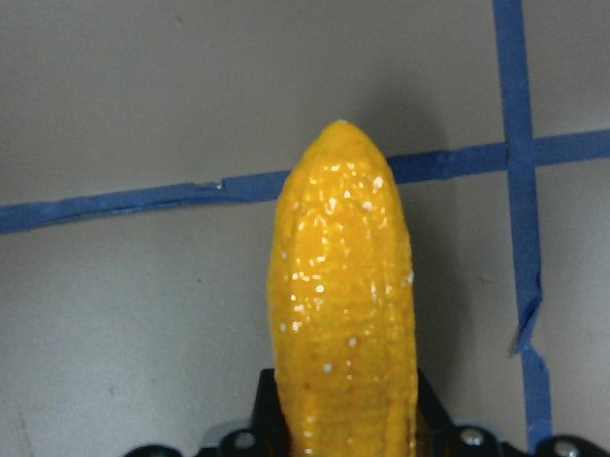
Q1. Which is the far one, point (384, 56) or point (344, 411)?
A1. point (384, 56)

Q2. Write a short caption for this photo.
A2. Yellow corn held above a taped surface

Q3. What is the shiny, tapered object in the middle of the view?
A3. A toy ear of corn

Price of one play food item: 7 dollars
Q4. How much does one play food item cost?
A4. One play food item costs 7 dollars.

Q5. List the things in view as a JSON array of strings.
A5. ["yellow corn", "blue tape", "grey surface", "black gripper parts"]

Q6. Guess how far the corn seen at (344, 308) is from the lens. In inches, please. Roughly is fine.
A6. 5

